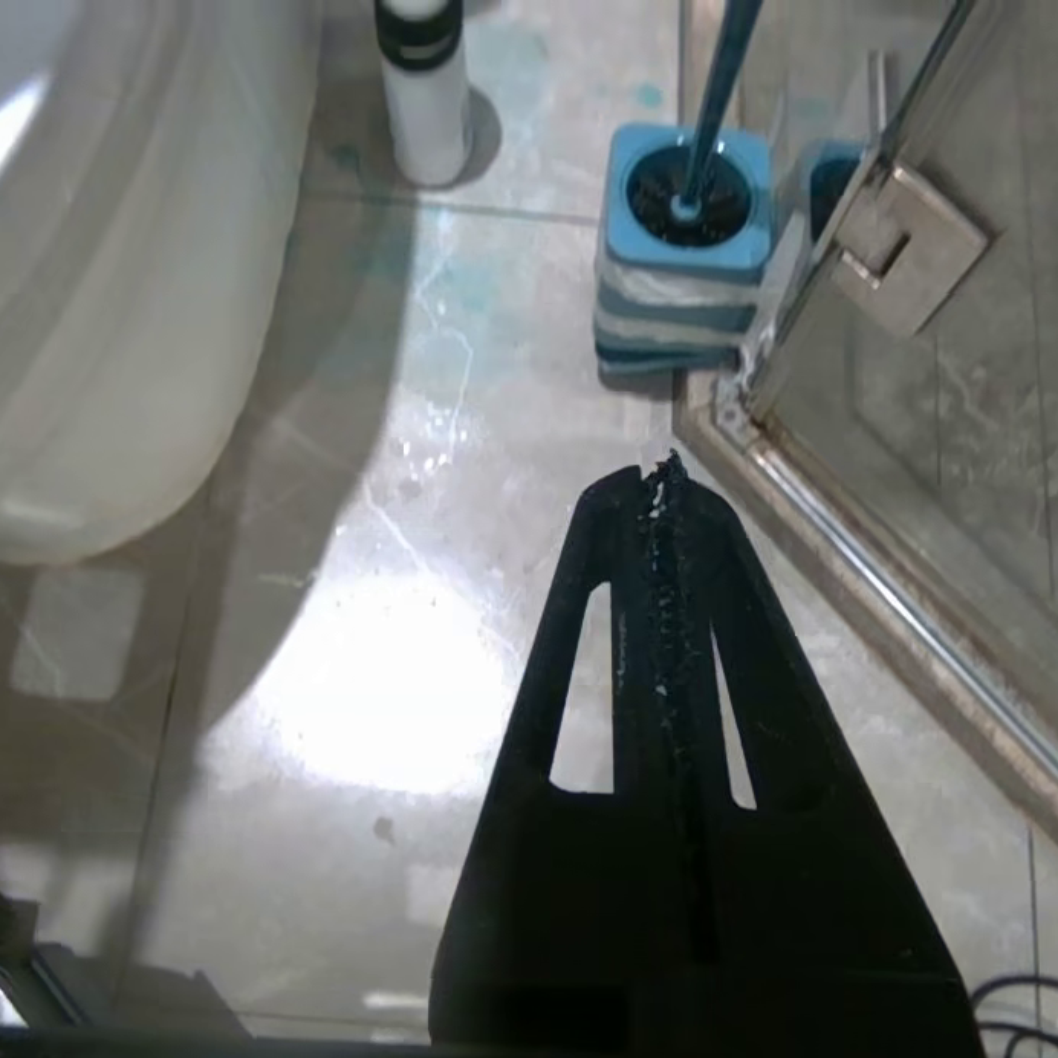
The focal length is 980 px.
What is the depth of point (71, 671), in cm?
66.8
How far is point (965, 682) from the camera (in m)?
0.658
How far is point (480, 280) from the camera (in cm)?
77.8
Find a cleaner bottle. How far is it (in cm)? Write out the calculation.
Pixel: (422, 92)
Edge pixels: (385, 96), (468, 89)
Size in pixels = √((468 − 385)² + (96 − 89)²) = 83 px
Physical size ≈ 5.9 cm
Distance = focal length × physical size ÷ size in pixels = 980 × 5.9 ÷ 83 = 69.7 cm
